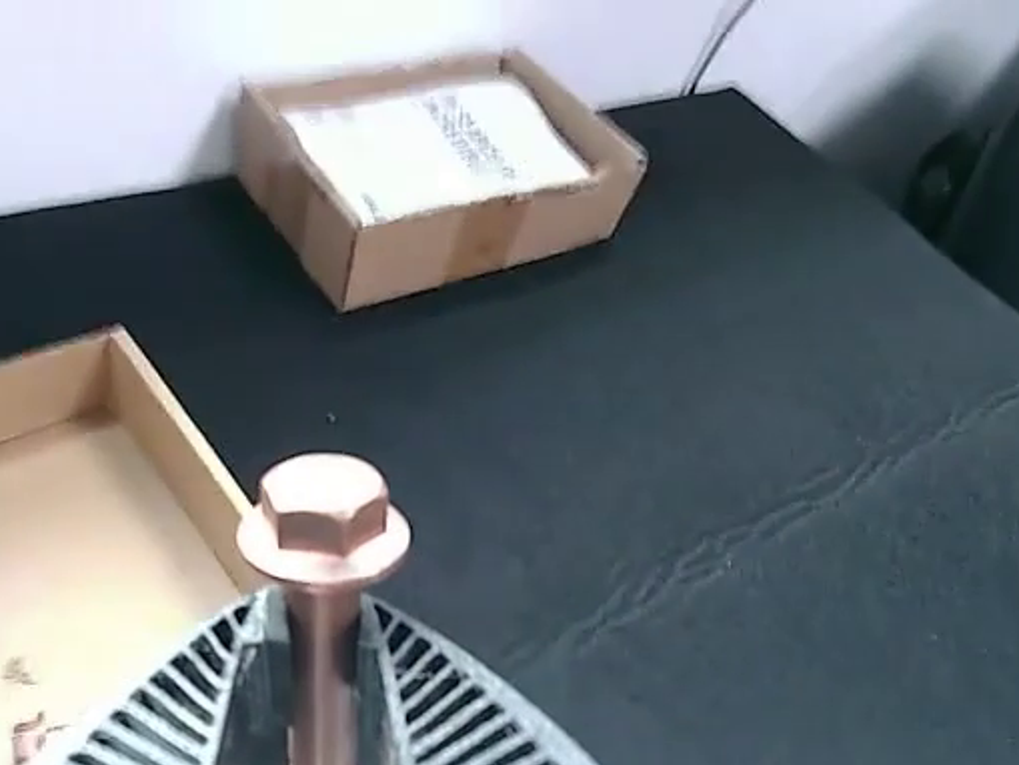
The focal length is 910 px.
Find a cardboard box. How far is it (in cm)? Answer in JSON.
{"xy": [381, 261], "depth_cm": 44.5}
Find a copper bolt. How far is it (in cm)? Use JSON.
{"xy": [323, 531], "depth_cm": 10.9}
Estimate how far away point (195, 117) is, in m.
0.45
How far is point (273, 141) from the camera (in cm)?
45.2
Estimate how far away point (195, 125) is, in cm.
45.2
